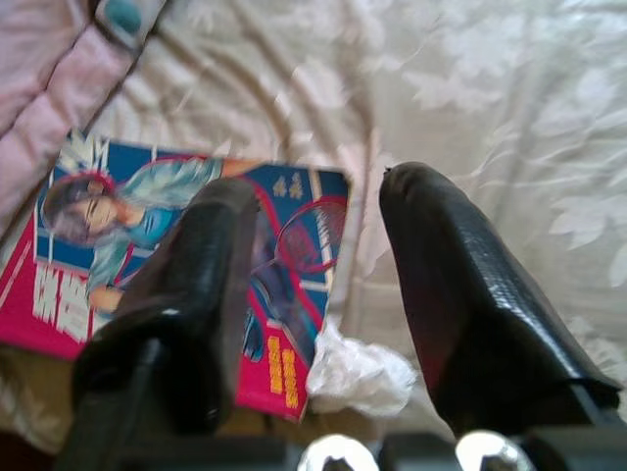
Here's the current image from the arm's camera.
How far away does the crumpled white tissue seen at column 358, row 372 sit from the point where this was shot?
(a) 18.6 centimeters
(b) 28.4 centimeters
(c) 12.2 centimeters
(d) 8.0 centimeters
(a)
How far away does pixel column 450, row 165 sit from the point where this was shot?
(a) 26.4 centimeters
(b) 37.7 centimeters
(a)
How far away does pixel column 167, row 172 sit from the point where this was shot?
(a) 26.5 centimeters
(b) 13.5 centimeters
(a)
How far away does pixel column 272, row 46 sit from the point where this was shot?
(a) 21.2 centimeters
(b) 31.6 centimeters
(b)
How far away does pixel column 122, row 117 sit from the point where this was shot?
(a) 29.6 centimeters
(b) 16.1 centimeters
(a)
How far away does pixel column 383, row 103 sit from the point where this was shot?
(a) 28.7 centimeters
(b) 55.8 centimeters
(a)
